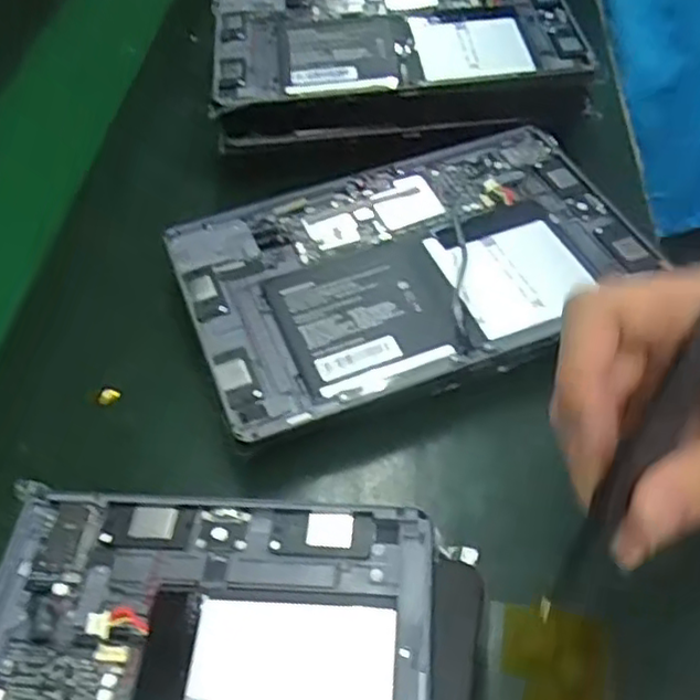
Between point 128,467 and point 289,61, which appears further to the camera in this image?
point 289,61

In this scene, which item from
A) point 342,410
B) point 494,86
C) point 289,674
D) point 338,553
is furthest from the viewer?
point 494,86

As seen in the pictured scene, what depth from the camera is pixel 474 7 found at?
584 millimetres

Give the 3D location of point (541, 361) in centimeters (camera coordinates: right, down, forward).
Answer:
(9.8, 0.6, 37.9)

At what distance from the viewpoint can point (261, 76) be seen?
0.53 meters

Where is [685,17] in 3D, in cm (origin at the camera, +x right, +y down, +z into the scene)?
(38.2, -37.9, 86.3)

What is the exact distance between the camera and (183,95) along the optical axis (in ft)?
2.03

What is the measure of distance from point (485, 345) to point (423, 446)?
6.2cm

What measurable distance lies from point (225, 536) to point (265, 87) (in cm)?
34.0

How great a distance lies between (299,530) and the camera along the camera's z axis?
0.29 metres

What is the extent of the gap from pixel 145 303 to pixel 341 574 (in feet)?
0.78

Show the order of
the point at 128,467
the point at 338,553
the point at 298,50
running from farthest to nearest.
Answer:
the point at 298,50 > the point at 128,467 > the point at 338,553

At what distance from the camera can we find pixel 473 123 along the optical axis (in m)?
0.51

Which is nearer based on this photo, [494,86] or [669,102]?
[494,86]

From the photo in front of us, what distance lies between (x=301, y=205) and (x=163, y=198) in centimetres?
10.8

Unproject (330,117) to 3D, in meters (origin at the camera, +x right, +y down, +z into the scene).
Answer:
(-0.013, -0.158, 0.514)

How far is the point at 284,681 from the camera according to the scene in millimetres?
254

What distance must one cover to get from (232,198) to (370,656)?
350 mm

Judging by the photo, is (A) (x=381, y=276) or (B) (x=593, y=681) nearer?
(B) (x=593, y=681)

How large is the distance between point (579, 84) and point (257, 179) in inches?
8.95

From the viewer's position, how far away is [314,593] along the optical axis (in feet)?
0.90

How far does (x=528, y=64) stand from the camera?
511 mm

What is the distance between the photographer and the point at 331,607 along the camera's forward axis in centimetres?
27.0
